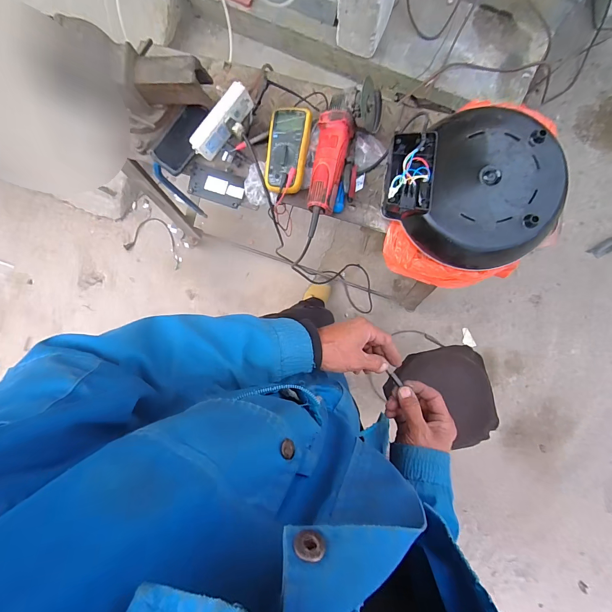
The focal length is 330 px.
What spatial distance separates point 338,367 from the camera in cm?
42.2

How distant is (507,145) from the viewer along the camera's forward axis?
0.610 meters

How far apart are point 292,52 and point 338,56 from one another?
0.190 m

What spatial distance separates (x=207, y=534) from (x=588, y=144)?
1945 millimetres

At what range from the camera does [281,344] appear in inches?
15.79

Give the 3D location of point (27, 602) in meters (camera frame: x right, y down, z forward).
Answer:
(-0.101, 0.108, 0.120)

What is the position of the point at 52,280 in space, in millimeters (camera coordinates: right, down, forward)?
(-1244, -127, 1626)

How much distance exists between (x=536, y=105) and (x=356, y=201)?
1.232 metres

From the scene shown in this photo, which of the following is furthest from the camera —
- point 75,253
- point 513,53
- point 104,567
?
point 75,253

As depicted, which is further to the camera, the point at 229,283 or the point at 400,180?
the point at 229,283

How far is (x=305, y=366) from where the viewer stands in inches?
16.47

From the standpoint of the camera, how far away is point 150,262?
1.548 metres

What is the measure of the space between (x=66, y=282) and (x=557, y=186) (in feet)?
6.260

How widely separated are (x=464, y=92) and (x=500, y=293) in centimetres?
77.5

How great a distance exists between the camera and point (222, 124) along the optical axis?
727mm

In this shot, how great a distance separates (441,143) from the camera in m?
0.618

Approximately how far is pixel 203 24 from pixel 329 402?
1685 mm

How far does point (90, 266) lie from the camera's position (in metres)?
1.592

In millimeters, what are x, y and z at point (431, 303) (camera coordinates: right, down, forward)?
(509, -9, 1345)

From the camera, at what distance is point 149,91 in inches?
27.00

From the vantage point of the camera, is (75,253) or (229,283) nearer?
(229,283)

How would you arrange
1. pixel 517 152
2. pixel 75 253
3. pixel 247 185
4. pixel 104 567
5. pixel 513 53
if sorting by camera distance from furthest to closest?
pixel 75 253, pixel 513 53, pixel 247 185, pixel 517 152, pixel 104 567

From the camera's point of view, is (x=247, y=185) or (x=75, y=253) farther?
(x=75, y=253)
